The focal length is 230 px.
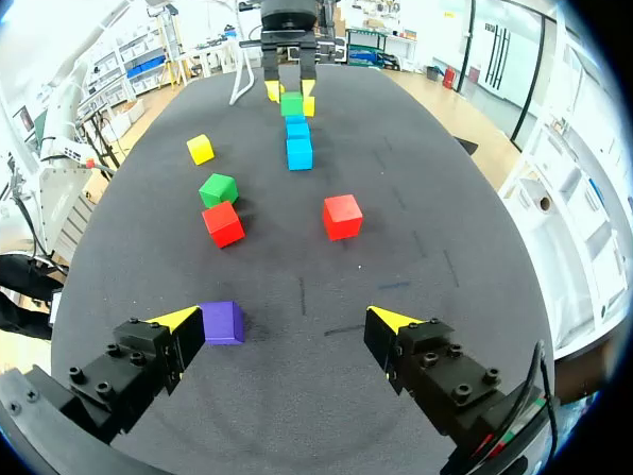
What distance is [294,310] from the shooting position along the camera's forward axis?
0.604 feet

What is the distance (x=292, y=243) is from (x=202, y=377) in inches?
6.01

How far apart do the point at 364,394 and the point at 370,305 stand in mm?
79

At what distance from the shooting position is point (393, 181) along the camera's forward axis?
27.9 centimetres

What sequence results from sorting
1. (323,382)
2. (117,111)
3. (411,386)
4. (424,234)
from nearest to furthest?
(411,386) < (323,382) < (424,234) < (117,111)

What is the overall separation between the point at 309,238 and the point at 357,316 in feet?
0.293

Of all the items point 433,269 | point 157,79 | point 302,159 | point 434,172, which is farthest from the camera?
point 157,79

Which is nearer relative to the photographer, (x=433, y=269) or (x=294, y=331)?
(x=294, y=331)

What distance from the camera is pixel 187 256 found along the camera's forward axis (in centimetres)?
20.5

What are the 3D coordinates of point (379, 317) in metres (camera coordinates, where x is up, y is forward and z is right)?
(-0.038, 0.099, 0.031)

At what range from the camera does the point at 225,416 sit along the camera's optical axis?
0.414 feet

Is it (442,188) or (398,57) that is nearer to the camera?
(442,188)

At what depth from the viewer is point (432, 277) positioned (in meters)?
0.206

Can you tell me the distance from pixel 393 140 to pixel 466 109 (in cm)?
352.1

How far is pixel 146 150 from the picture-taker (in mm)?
318

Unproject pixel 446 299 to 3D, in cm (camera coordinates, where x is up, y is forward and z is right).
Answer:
(-6.2, 19.3, 13.2)

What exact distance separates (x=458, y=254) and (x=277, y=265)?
7.93 inches

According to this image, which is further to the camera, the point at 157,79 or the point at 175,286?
the point at 157,79

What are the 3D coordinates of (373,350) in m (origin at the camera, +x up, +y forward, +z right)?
(-0.058, 0.103, 0.031)

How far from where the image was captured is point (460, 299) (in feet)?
0.633

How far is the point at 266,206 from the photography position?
0.806ft

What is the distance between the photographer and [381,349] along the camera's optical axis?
9.3 centimetres

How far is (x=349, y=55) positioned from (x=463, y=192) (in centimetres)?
400.6
